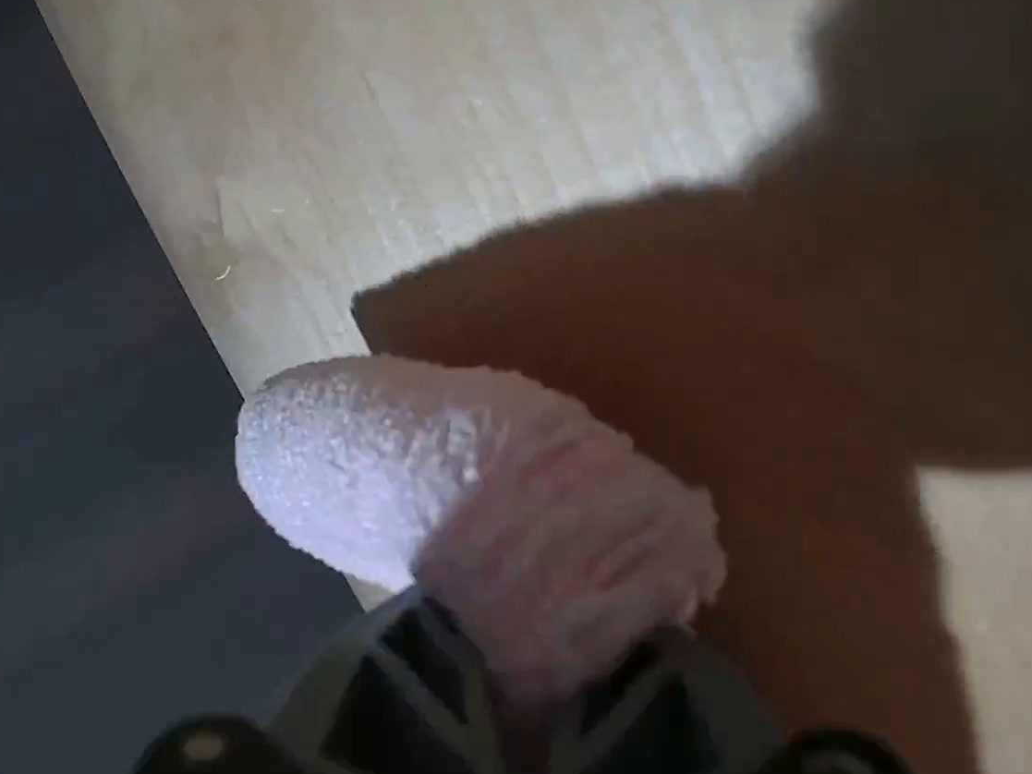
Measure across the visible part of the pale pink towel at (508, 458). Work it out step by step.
Physical size ≈ 3.1 cm
Endpoints: (419, 583), (556, 392)
Size in pixels = √((556 − 419)² + (583 − 392)²) = 235 px
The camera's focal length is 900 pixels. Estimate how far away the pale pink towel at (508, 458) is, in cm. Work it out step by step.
Distance from the camera = focal length × physical size ÷ size in pixels = 900 × 3.1 ÷ 235 = 11.9 cm
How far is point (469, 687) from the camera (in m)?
0.095
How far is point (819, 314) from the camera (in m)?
0.114
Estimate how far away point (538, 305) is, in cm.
16.7
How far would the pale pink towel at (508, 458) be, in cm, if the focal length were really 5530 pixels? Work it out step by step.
Distance from the camera = focal length × physical size ÷ size in pixels = 5530 × 3.1 ÷ 235 = 72.9 cm
